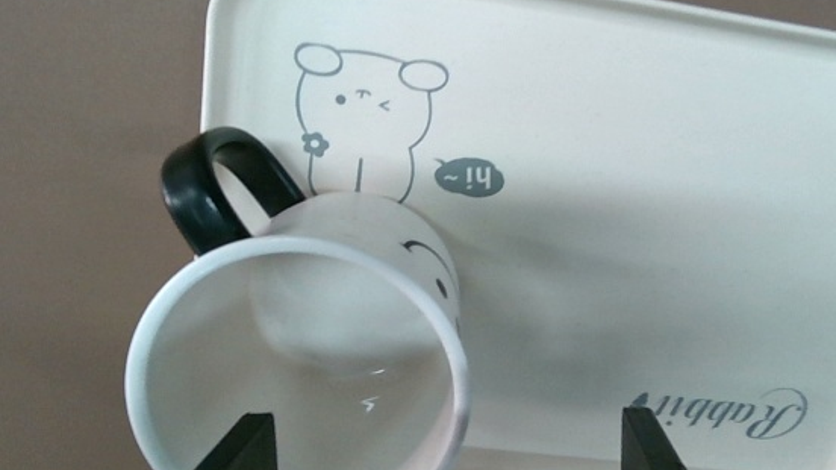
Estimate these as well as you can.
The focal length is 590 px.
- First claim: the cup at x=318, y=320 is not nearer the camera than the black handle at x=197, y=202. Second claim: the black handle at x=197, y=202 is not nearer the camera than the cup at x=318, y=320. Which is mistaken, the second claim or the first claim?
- The second claim.
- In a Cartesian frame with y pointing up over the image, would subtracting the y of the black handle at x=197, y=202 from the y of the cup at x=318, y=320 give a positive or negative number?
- Negative.
